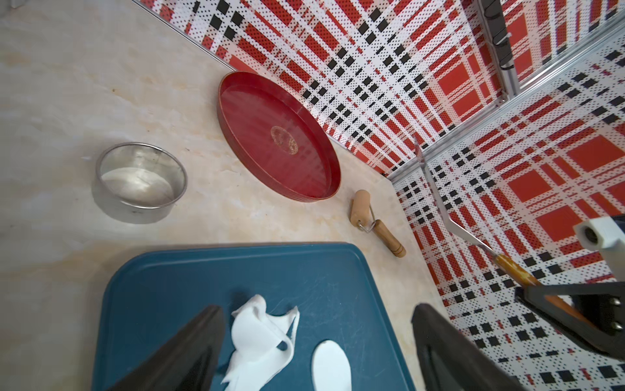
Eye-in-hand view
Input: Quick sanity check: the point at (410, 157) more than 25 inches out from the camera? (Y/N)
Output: Y
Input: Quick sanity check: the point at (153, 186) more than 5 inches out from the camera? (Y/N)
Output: Y
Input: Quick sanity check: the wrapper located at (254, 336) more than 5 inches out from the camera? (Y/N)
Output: Y
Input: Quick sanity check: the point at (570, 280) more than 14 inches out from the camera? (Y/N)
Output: Y
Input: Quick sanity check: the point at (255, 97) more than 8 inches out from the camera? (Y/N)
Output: Y
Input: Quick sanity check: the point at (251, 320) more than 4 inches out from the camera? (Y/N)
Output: Y
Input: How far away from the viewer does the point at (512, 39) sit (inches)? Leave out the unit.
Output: 22.3
